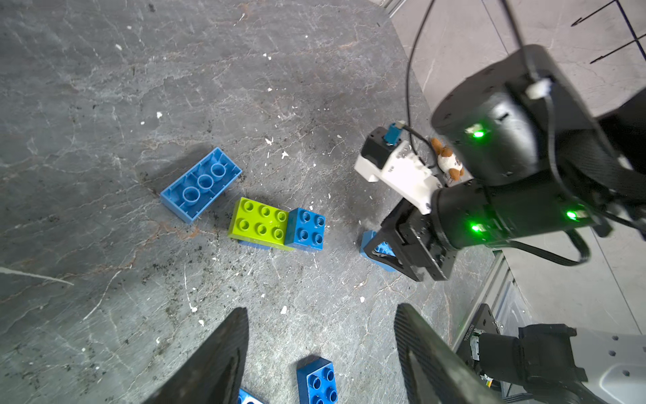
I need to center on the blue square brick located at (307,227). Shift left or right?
left

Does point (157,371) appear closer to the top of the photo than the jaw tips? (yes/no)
no

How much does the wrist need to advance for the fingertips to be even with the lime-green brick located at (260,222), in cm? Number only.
10.9

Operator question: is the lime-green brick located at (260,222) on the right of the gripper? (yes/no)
no

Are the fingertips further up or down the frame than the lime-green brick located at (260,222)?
down

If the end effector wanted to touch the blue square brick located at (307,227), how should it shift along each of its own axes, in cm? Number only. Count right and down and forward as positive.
[-1.3, 3.3, 11.1]

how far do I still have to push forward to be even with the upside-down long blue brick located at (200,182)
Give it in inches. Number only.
4.8

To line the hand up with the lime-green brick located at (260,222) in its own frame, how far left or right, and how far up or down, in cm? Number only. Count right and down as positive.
[-5.6, 2.6]

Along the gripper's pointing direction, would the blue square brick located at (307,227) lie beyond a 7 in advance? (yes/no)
no

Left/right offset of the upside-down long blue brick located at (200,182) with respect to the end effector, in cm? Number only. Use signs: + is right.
-10.9

